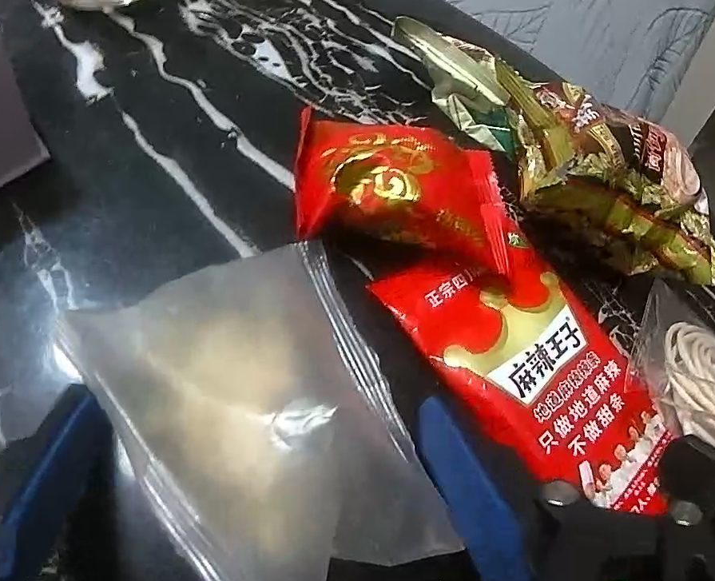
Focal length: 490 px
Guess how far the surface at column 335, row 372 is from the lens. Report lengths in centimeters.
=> 12.9
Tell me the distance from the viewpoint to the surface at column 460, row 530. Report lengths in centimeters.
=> 9.1
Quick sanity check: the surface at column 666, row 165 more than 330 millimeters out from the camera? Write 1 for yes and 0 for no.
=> 0
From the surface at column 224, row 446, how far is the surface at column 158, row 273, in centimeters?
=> 5.5
